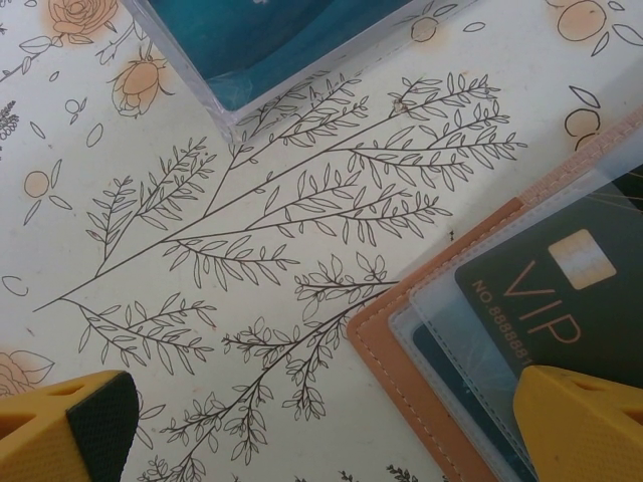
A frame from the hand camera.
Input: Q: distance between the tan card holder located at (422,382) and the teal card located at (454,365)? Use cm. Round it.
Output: 1
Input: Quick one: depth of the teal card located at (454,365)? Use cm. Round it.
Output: 10
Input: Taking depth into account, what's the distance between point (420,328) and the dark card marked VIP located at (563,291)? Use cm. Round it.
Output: 3
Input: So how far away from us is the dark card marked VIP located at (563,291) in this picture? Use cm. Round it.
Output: 9
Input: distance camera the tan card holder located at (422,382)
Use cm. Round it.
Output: 10
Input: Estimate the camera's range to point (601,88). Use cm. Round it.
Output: 11
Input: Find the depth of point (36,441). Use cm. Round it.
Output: 6
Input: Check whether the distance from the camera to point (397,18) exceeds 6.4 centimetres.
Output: yes
